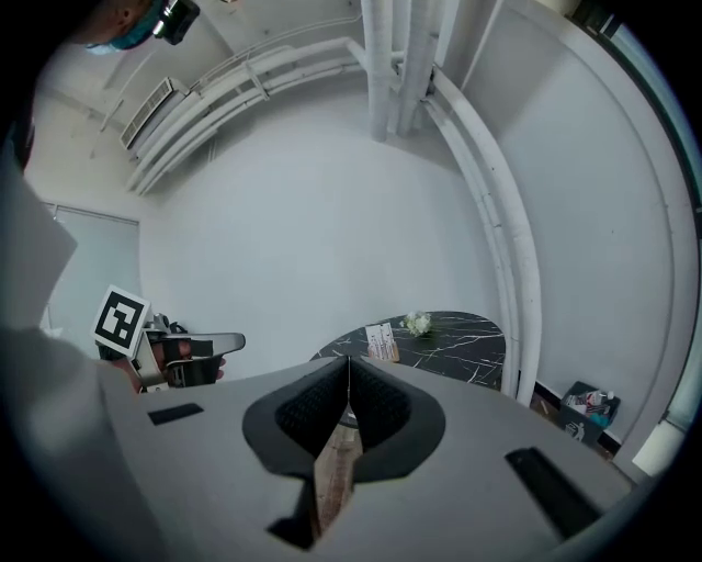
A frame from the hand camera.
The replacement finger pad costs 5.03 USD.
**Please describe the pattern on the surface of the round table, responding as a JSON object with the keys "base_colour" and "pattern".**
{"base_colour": "black", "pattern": "thin white marble-like veins"}

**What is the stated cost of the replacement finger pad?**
5.03 USD

**Which of pixel column 427, row 176 or pixel column 347, row 348 is the shorter distance from the camera?**
Pixel column 347, row 348

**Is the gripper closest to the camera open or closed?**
The gripper's fingers appear to be closed, with their tips meeting.

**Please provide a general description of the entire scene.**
The wide-angle view shows a room with white walls and white pipes running along them, with a gripper in the foreground. A dark table holds a printed card and a small pale object, and a dark bin containing assorted items stands on the floor to the right. On the left, a hand holds another device bearing a square black-and-white marker.

